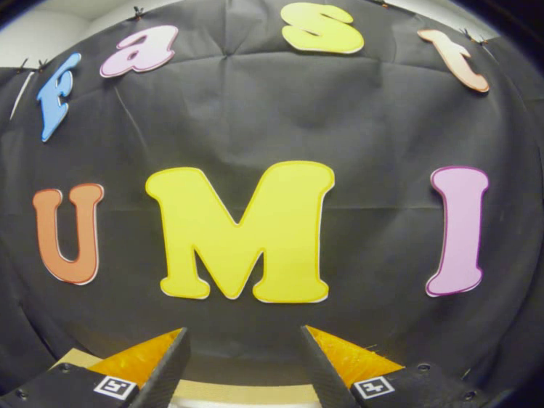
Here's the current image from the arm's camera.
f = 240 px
| sensor-to-point x=152, y=300 distance | 415 mm |
| range point x=317, y=251 to point x=264, y=258 | 97 mm |
| point x=184, y=241 depth | 415 mm |
